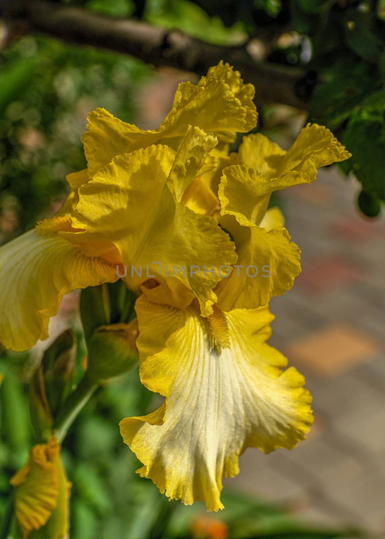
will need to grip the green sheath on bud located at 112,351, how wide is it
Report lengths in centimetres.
I'd say 1.9 centimetres.
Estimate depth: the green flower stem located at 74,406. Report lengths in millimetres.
About 349 millimetres.
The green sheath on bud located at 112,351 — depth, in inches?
The green sheath on bud located at 112,351 sits about 12.9 inches away.
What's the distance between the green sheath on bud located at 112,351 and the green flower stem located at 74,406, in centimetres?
Just about 3.5 centimetres.
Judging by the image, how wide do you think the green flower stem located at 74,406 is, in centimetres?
Best guess: 0.7 centimetres.
